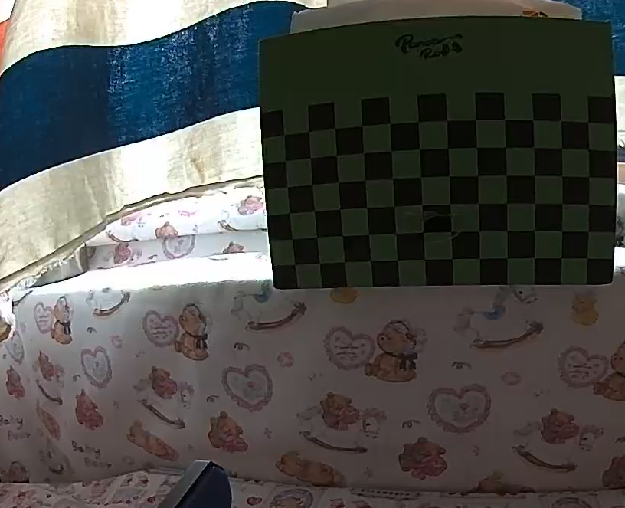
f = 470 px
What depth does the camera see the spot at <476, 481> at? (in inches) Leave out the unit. 10.0
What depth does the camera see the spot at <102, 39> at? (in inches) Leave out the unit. 9.5
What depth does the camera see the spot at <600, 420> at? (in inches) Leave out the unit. 8.7
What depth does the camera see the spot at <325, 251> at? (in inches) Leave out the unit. 9.3
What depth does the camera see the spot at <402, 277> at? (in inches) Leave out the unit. 8.9
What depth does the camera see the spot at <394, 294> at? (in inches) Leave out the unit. 9.8
